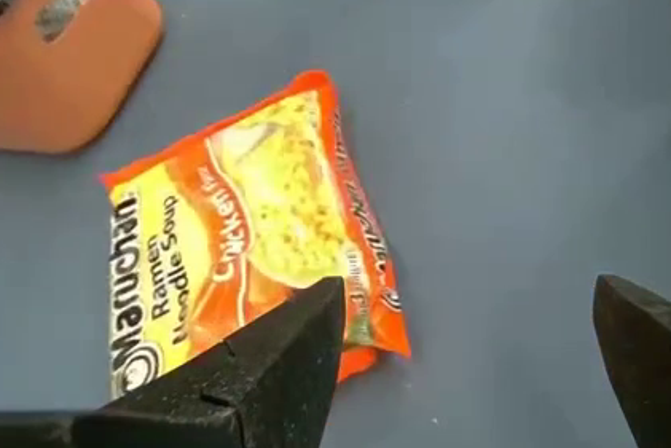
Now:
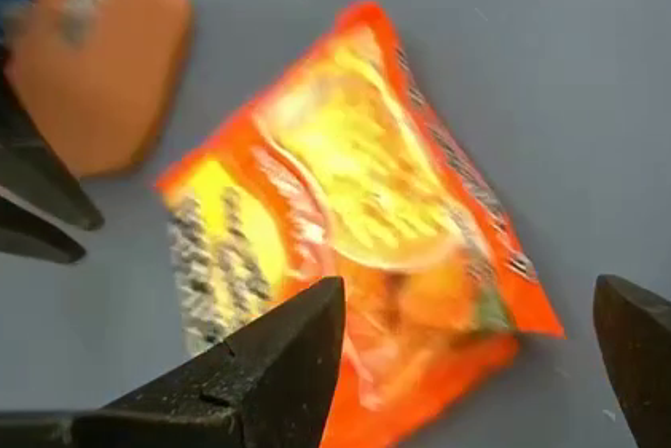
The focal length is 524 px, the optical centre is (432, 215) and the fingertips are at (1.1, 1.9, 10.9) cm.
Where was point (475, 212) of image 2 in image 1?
[365, 253]
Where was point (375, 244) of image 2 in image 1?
[285, 265]
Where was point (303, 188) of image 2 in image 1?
[235, 210]
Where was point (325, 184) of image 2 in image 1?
[254, 210]
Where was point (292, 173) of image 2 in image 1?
[229, 196]
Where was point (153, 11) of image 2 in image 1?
[130, 22]
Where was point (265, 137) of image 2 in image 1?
[212, 162]
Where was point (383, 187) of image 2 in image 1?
[300, 222]
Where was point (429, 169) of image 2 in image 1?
[338, 215]
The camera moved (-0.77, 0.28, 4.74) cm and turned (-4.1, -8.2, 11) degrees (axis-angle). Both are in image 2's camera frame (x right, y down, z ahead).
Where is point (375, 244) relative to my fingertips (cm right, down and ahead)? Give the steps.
In image 1: (285, 265)
Lens distortion: small
Corrected for the turn = (285, 265) rotated by (4.1, 8.2, -11) degrees = (372, 246)
Disparity in x = 372 − 375 = -3 px, too small to triangulate
Depth by eye ≈ 14.4 cm
Right of the camera = (x − centre x) × depth ÷ focal length = (375 − 432) × 14.4 ÷ 524 = -1.6 cm
Down from the camera = (y − centre y) × depth ÷ focal length = (244 − 215) × 14.4 ÷ 524 = 0.8 cm
Offset = (right, down, depth) − fingertips = (-1.6, 0.8, 14.4) − (1.1, 1.9, 10.9) = (-2.7, -1.1, 3.5) cm
Is that point where the fingertips would close? no
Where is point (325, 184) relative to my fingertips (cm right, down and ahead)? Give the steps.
In image 1: (254, 210)
Lens distortion: small
Corrected for the turn = (254, 210) rotated by (4.1, 8.2, -11) degrees = (332, 199)
Disparity in y = 199 − 184 = 15 px
Pixels from centre = 199 − 215 = -16 px
Depth = (focal length × move down − pixels from centre × move ahead) ÷ disparity = (524 × 0.28 − (-16) × 4.74) ÷ 15 = (146.72 − (-75.84)) ÷ 15 = 222.56 ÷ 15 = 14.8 cm
Right of the camera = (x − centre x) × depth ÷ focal length = (325 − 432) × 14.8 ÷ 524 = -3.0 cm
Down from the camera = (y − centre y) × depth ÷ focal length = (184 − 215) × 14.8 ÷ 524 = -0.9 cm
Offset = (right, down, depth) − fingertips = (-3.0, -0.9, 14.8) − (1.1, 1.9, 10.9) = (-4.1, -2.8, 3.9) cm
Is that point where the fingertips would close? no
